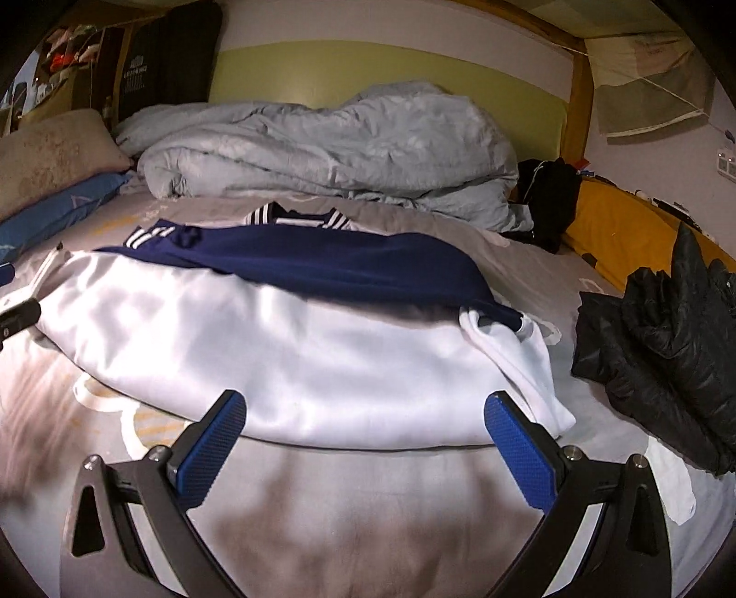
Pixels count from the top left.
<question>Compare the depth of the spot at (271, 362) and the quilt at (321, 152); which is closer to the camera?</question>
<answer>The spot at (271, 362).</answer>
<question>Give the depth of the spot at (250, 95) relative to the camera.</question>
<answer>Approximately 75.6 centimetres.</answer>
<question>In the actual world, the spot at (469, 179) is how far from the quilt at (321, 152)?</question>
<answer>Approximately 34.7 centimetres.</answer>
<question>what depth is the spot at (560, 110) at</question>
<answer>Approximately 72.1 centimetres.</answer>
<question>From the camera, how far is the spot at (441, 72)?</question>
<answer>Approximately 71.1 centimetres.</answer>
